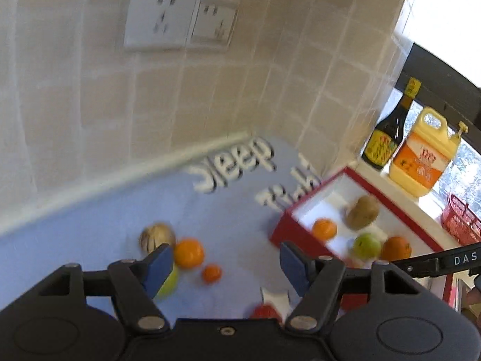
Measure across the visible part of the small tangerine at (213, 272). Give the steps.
Physical size ≈ 2.7 cm
Opposite edges: (201, 277), (222, 270)
Size in pixels = √((222 - 201)² + (277 - 270)²) = 22 px
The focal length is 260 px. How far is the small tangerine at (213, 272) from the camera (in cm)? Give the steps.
Depth = focal length × physical size / size in pixels = 260 × 2.7 / 22 = 31.9 cm
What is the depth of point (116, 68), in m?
0.262
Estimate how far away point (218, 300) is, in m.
0.287
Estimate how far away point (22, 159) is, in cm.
23.3
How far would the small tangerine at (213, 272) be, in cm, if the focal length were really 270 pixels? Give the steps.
Depth = focal length × physical size / size in pixels = 270 × 2.7 / 22 = 33.1 cm
